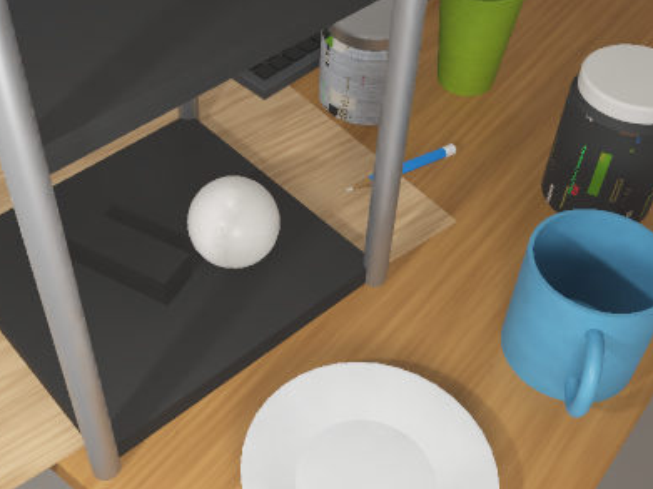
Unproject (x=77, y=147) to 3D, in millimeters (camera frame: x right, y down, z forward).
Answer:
(-109, -43, 381)

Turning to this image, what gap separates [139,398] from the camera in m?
0.577

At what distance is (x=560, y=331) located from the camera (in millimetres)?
571

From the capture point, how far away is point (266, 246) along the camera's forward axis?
0.625 metres

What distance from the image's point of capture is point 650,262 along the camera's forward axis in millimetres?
602

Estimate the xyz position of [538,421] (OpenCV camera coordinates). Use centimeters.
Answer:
(13.5, 11.4, 60.5)

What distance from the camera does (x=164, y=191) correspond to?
704mm

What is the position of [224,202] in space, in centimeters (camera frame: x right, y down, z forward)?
(-7.0, -2.9, 60.9)

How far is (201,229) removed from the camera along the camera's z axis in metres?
0.613

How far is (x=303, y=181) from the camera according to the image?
0.743 metres

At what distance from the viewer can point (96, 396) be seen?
489 millimetres

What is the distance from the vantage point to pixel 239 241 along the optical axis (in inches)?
24.01
